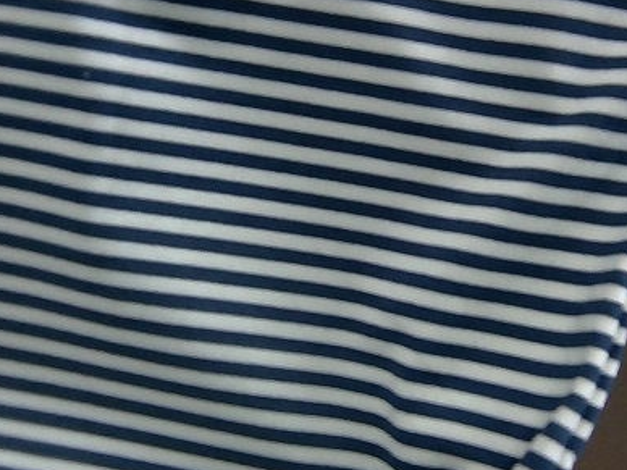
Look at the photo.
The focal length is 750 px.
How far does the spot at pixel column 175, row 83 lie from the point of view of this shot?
185 mm
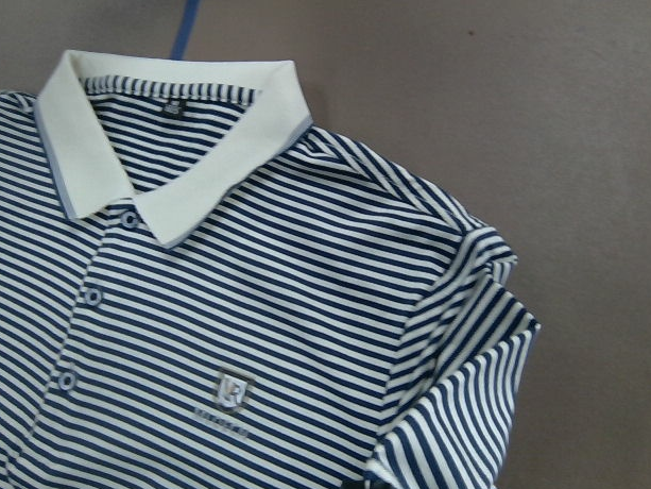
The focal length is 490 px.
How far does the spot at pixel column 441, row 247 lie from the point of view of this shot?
252 mm
